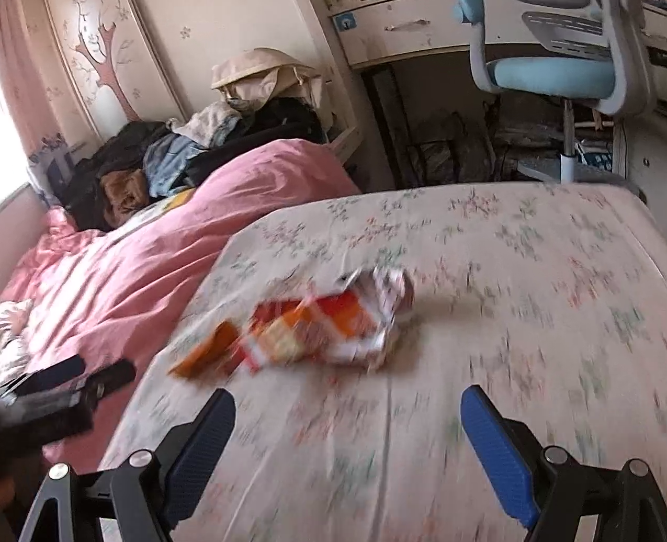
What's the distance from my viewpoint to the snack bag near (327, 330), in centimetres? Answer in a sentence.
Answer: It's roughly 21.8 centimetres from the lens.
So how far away from us is the point at (338, 456) in this picture, in centimetres? Tell me briefly.
Answer: About 16.2 centimetres.
The snack bag near (327, 330) is how far from the point at (453, 170), in centimetres? Answer in a sentence.
Answer: It's about 112.1 centimetres.
distance camera the point at (453, 170)
Answer in centimetres. Tell me briefly.
Answer: About 114.2 centimetres from the camera.
Which is nearer to the camera, would you say: the point at (269, 507) or the point at (189, 169)? Answer in a sentence.
Answer: The point at (269, 507) is nearer.
How far is the point at (294, 402) to the point at (338, 456), in centimetres? Answer in a sentence.
Answer: They're about 5.3 centimetres apart.
